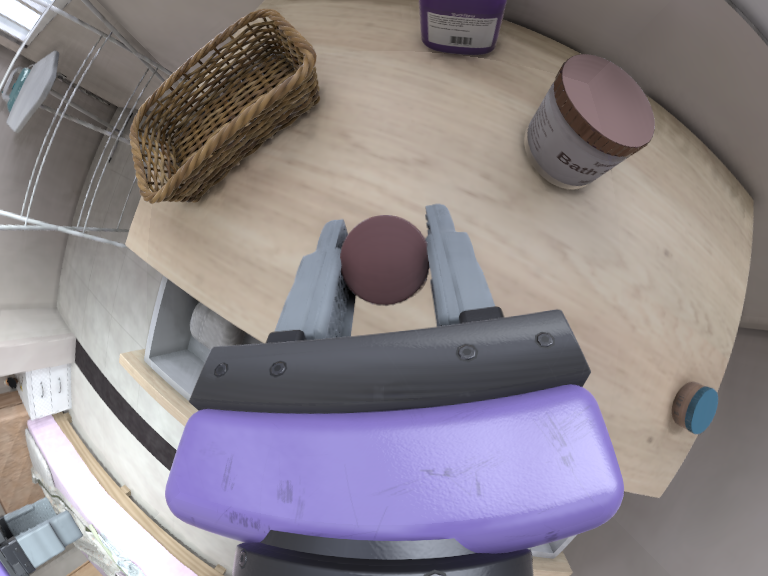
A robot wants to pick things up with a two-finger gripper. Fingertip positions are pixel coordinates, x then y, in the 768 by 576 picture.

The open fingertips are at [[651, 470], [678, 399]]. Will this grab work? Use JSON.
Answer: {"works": false, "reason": "finger_hits_object"}

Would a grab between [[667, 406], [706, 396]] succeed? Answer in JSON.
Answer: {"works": true}

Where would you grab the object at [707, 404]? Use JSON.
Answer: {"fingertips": [[674, 433], [699, 373]]}

